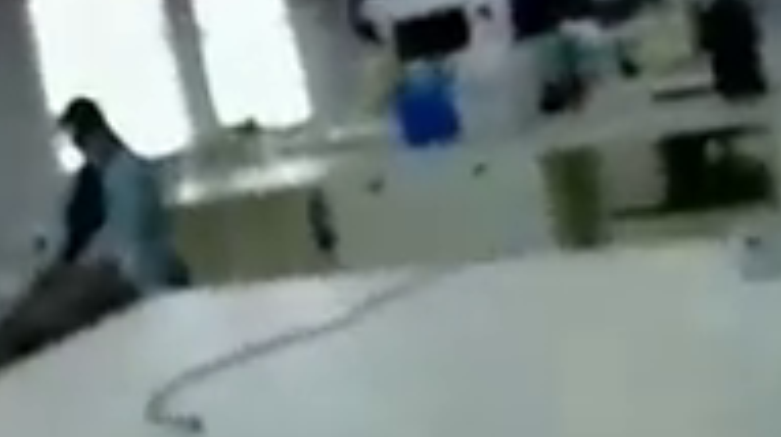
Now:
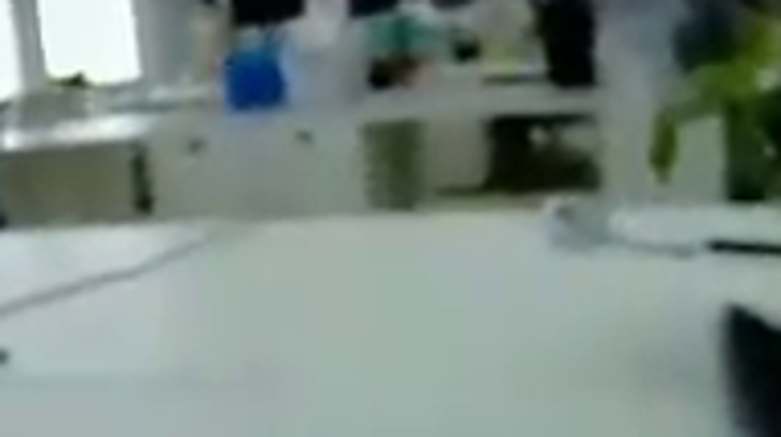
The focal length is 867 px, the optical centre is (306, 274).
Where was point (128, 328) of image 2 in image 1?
[320, 389]
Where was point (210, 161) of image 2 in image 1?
[389, 199]
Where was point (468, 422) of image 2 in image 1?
out of view
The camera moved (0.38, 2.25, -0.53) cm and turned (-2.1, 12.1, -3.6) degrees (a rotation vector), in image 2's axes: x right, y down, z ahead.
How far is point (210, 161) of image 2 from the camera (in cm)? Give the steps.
Same point in image 1: (389, 199)
Lens distortion: small
Corrected for the turn = (389, 199) rotated by (2.1, -12.1, 3.6) degrees = (211, 166)
Disparity in y = 166 - 161 = 5 px, too small to triangulate
Depth: about 301.3 cm
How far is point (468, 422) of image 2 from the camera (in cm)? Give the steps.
Same point in image 1: out of view, so can't triangulate
Depth: about 55.2 cm
